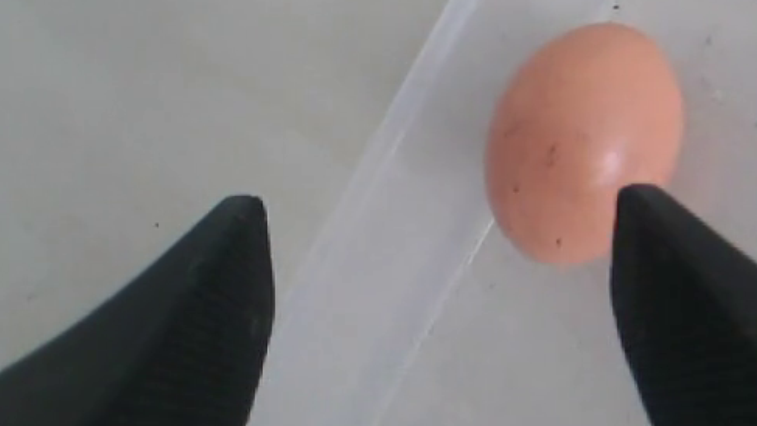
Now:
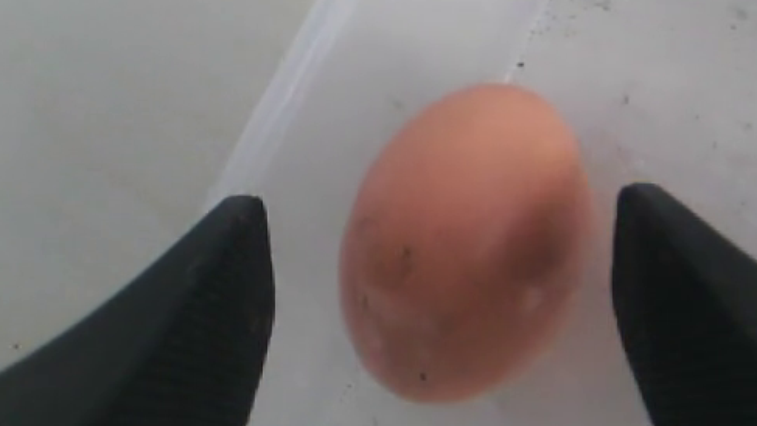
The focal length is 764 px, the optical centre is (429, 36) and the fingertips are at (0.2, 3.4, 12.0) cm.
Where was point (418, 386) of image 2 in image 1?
[553, 250]
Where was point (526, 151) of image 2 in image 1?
[644, 77]
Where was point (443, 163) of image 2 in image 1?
[576, 85]
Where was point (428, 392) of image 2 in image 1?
[560, 256]
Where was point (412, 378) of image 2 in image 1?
[549, 244]
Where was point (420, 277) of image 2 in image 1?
[561, 169]
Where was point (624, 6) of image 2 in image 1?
out of view
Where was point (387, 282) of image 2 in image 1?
[534, 172]
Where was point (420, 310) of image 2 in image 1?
[561, 193]
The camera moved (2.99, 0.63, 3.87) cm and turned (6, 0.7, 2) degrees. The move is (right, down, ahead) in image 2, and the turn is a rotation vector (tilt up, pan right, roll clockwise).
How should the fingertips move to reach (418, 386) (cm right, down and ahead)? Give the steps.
In image 1: (553, 250)
Lens distortion: small
With the camera's turn undone = (553, 250) rotated by (-6, -0.7, -2) degrees = (557, 334)
Shift in x = 557 - 418 = 139 px
Pixels from centre = 557 - 429 = 128 px
Depth = (focal length · move right - pixels from centre · move ahead) / shift = (764 · 2.99 - 128 · 3.87) / 139 = (2284.36 - 495.36) / 139 = 1789 / 139 = 12.9 cm
Right of the camera = (x - centre x) · depth / focal length = (418 - 429) · 12.9 / 764 = -0.2 cm
Down from the camera = (y - centre y) · depth / focal length = (386 - 36) · 12.9 / 764 = 5.9 cm
From the fingertips = (right, down, depth) - fingertips = (-0.2, 5.9, 12.9) - (0.2, 3.4, 12.0) = (-0.4, 2.5, 0.9) cm
Between the fingers? no
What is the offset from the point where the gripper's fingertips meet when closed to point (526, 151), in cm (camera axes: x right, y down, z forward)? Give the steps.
In image 1: (644, 77)
Lens distortion: small
With the camera's turn undone = (644, 77) rotated by (-6, -0.7, -2) degrees = (639, 150)
Shift in x = 639 - 526 = 113 px
Pixels from centre = 639 - 429 = 210 px
Depth = (focal length · move right - pixels from centre · move ahead) / shift = (764 · 2.99 - 210 · 3.87) / 113 = (2284.36 - 812.7) / 113 = 1471.66 / 113 = 13.0 cm
Right of the camera = (x - centre x) · depth / focal length = (526 - 429) · 13.0 / 764 = 1.7 cm
Down from the camera = (y - centre y) · depth / focal length = (151 - 36) · 13.0 / 764 = 2.0 cm
From the fingertips = (right, down, depth) - fingertips = (1.7, 2.0, 13.0) - (0.2, 3.4, 12.0) = (1.5, -1.4, 1.0) cm
Between the fingers? maybe
